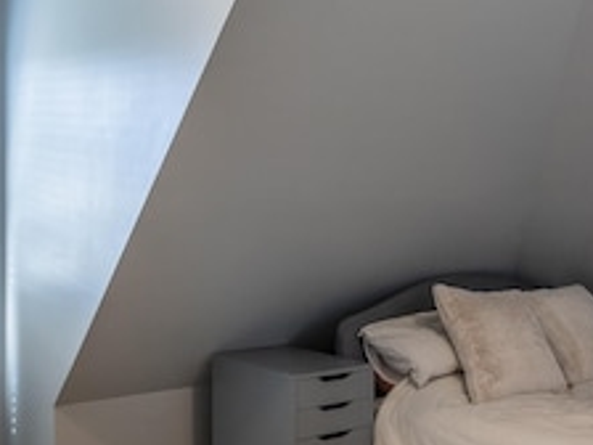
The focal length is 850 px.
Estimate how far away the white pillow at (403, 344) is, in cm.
311.7
